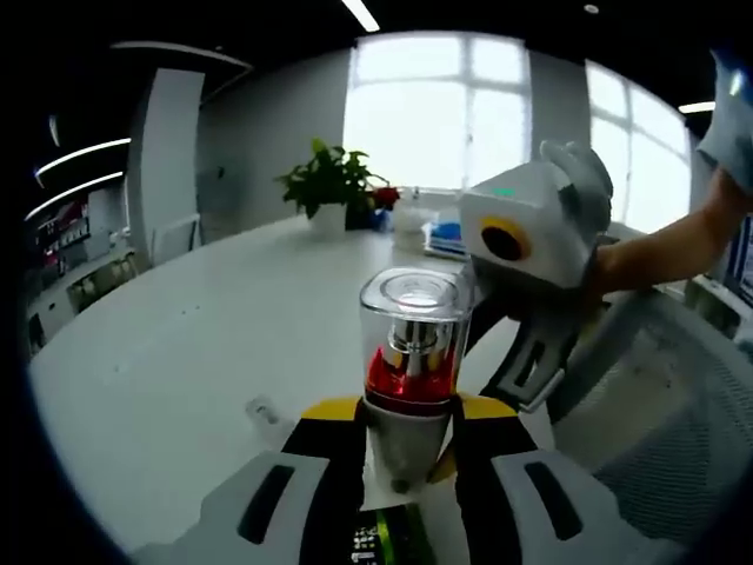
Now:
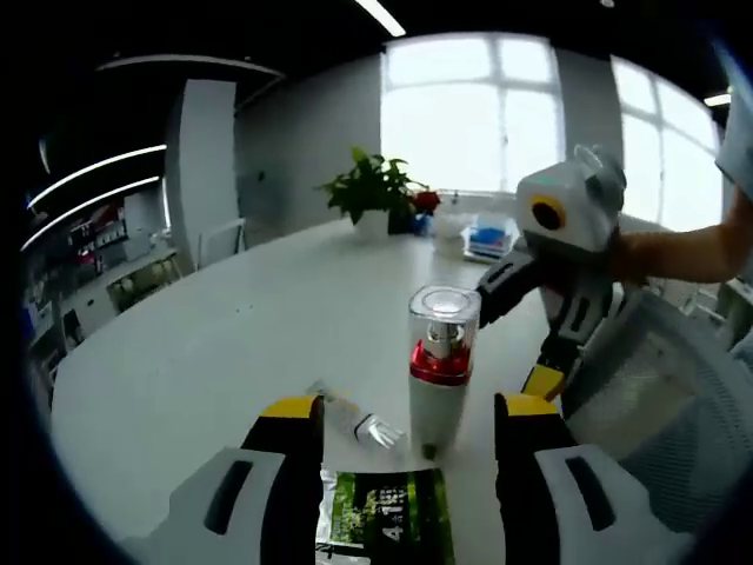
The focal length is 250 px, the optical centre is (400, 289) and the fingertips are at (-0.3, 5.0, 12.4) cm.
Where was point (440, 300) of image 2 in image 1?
[409, 289]
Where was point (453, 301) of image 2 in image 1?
[430, 291]
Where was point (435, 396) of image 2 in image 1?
[406, 423]
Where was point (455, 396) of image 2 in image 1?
[435, 426]
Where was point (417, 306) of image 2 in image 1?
[373, 298]
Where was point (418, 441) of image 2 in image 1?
[386, 474]
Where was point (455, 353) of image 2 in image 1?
[433, 370]
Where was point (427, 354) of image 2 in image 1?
[390, 370]
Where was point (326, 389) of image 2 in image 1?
[270, 405]
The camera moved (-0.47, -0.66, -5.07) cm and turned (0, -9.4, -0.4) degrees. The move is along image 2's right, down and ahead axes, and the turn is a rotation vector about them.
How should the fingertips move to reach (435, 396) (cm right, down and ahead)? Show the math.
Match in image 1: (406, 423)
Lens distortion: too large to triangulate
Estimated depth ≈ 14.2 cm
Right of the camera ≈ 2.1 cm
Down from the camera ≈ 6.5 cm
Offset = (right, down, depth) − fingertips = (2.1, 6.5, 14.2) − (-0.3, 5.0, 12.4) = (2.4, 1.5, 1.8) cm
Between the fingers? no
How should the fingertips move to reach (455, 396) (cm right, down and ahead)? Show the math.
Match in image 1: (435, 426)
Lens distortion: too large to triangulate
Estimated depth ≈ 14.1 cm
Right of the camera ≈ 3.4 cm
Down from the camera ≈ 6.5 cm
Offset = (right, down, depth) − fingertips = (3.4, 6.5, 14.1) − (-0.3, 5.0, 12.4) = (3.7, 1.5, 1.7) cm
Between the fingers? no
